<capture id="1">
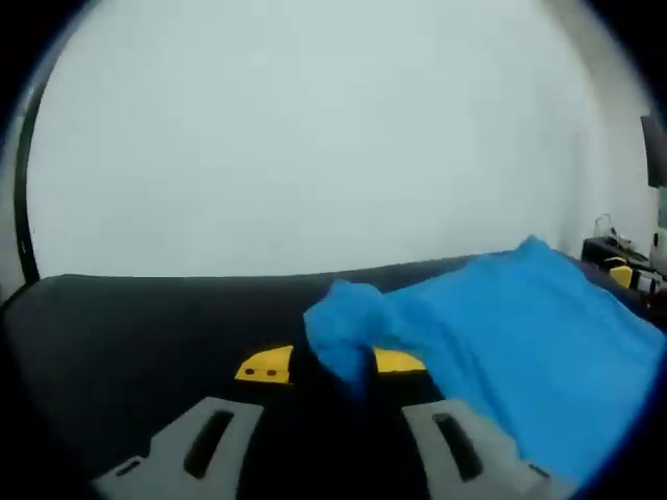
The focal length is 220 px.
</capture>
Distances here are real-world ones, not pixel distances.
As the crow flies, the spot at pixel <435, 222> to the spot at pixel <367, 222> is 103 millimeters.
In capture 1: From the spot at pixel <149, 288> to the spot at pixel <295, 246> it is 188 millimeters.
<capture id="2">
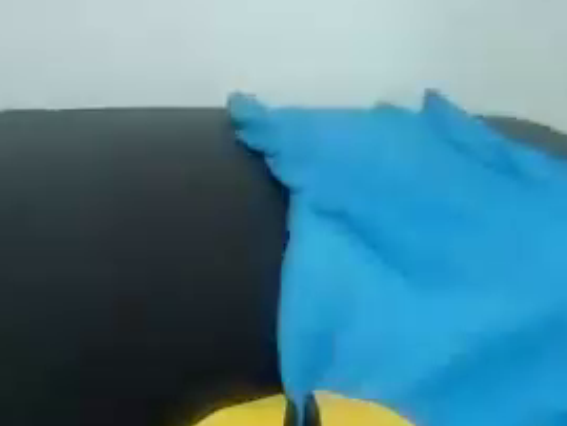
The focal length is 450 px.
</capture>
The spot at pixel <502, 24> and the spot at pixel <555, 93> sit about 204 millimeters from each other.
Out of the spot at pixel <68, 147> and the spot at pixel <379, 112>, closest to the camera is the spot at pixel <68, 147>.
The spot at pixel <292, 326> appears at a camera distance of 206 millimeters.
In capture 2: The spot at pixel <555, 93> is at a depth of 781 millimeters.
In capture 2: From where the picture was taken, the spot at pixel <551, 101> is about 788 millimeters away.
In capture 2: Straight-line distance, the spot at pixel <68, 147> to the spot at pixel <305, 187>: 289 millimeters.
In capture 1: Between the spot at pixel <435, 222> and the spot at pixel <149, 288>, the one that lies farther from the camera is the spot at pixel <435, 222>.
